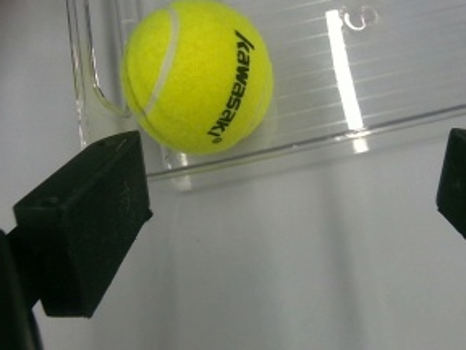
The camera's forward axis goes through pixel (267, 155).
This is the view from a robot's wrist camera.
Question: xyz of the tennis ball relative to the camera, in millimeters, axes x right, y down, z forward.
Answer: (-27, -34, 132)

